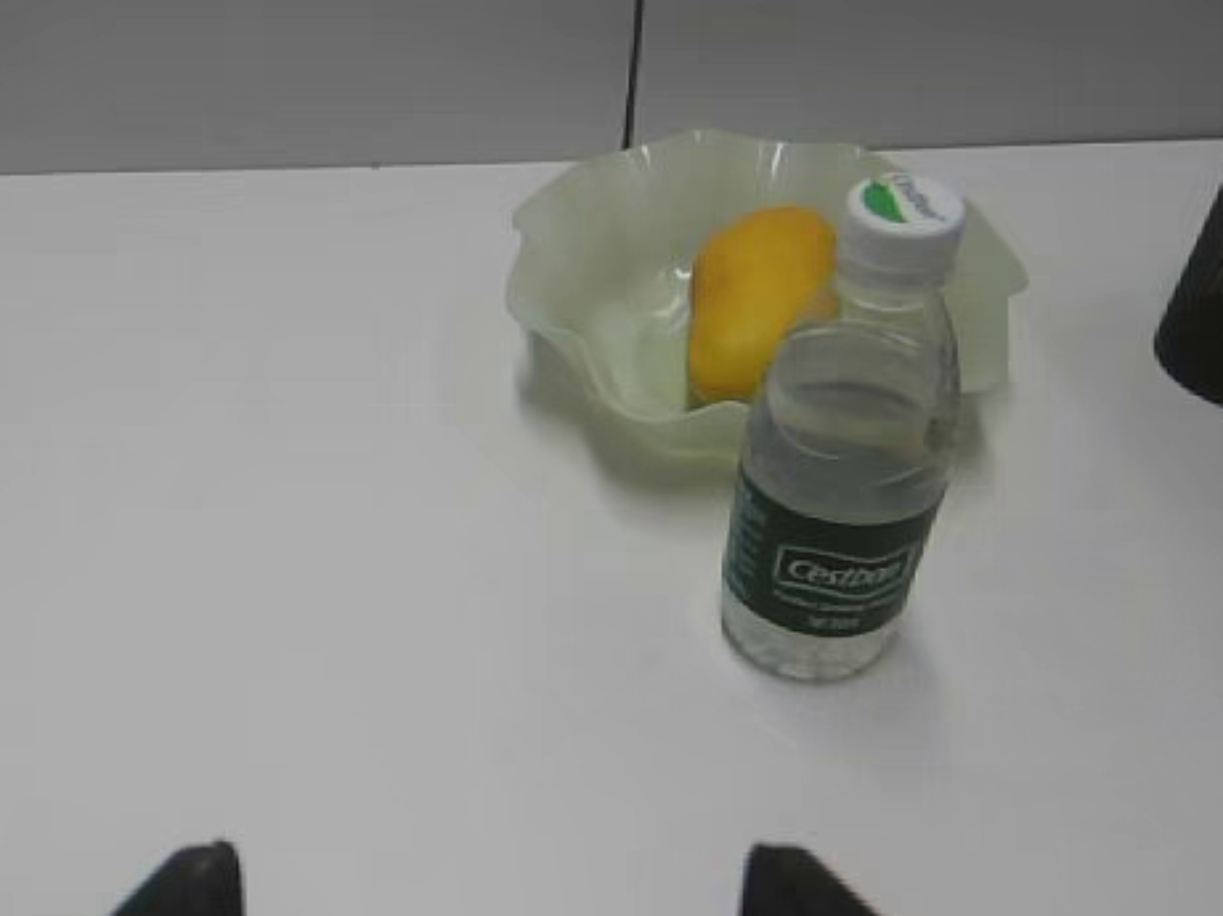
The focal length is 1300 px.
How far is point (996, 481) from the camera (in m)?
0.52
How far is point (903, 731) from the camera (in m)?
0.44
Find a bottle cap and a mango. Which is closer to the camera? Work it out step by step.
Bottle cap: at (900, 227), depth ~ 34.1 cm
Mango: at (760, 272), depth ~ 53.4 cm
Compare the depths: 34.1 < 53.4
Closer to the camera: bottle cap
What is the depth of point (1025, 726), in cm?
44.2
